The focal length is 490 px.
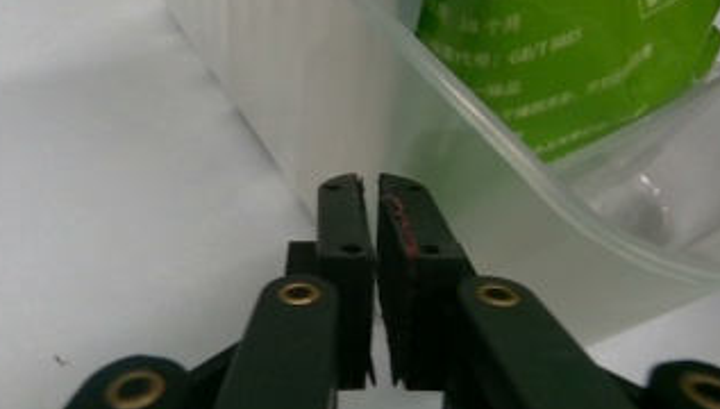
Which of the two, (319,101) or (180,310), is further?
(180,310)

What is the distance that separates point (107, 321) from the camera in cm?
13.9

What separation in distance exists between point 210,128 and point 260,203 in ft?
0.13

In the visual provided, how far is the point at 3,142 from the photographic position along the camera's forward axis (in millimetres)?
165

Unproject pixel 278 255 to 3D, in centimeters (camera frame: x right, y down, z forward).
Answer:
(-2.7, 1.7, 16.2)

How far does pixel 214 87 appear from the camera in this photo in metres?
0.20

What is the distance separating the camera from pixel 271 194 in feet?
0.57

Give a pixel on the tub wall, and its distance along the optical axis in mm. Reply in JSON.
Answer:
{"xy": [294, 62], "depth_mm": 131}

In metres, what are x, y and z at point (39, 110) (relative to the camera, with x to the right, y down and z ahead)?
(-0.121, -0.036, 0.175)

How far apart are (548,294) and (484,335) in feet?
0.09

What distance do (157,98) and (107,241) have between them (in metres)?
0.07

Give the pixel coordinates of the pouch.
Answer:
(564,19)

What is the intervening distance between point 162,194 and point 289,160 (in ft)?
0.15

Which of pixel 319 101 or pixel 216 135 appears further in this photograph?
pixel 216 135

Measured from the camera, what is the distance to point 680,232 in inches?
7.75

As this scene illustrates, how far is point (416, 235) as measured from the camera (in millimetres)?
77

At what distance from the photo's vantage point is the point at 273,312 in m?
0.07

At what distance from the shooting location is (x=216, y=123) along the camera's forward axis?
18.8 centimetres

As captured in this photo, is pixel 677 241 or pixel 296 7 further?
pixel 677 241
